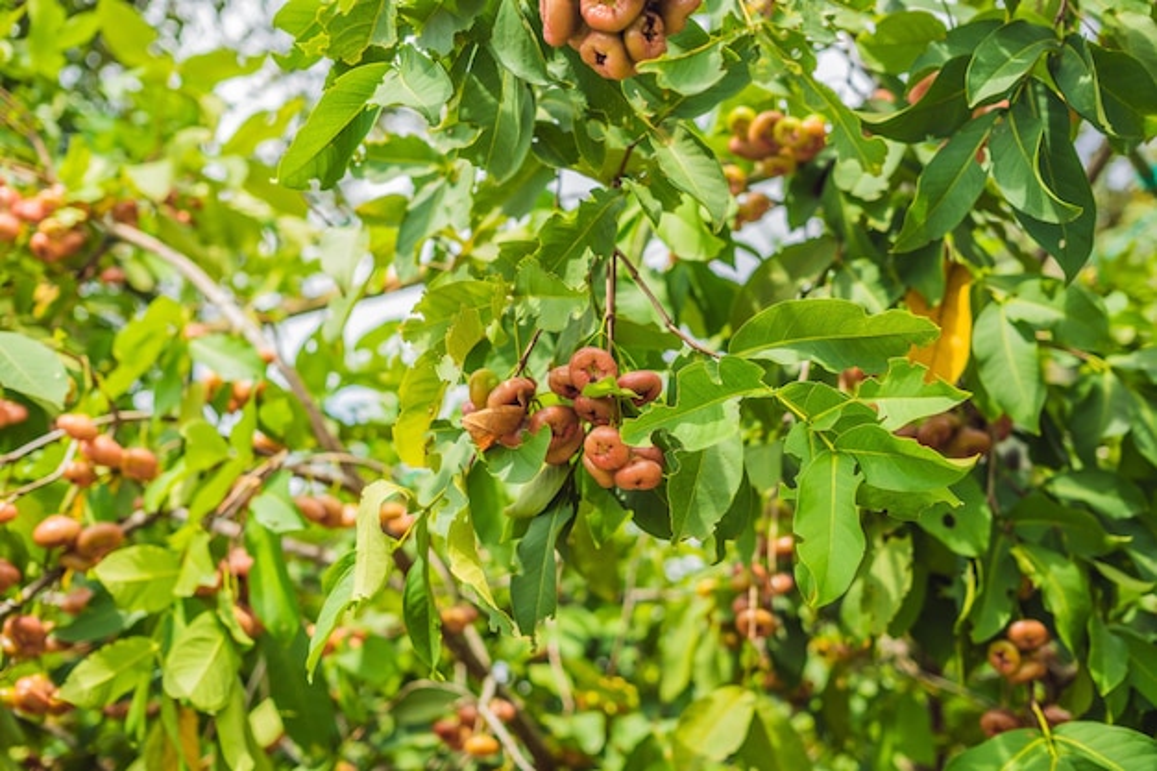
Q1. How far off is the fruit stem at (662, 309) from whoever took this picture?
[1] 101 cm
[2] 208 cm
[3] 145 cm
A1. 1

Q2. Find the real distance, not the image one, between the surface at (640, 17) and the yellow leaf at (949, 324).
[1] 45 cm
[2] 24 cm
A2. 1

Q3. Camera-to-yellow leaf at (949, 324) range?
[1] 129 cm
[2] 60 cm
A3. 1

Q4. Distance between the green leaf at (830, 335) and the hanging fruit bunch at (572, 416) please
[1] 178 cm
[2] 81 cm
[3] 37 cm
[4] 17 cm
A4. 4

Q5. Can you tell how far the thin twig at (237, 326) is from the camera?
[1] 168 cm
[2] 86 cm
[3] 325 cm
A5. 1

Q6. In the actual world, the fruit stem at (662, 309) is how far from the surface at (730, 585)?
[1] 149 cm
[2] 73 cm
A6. 2

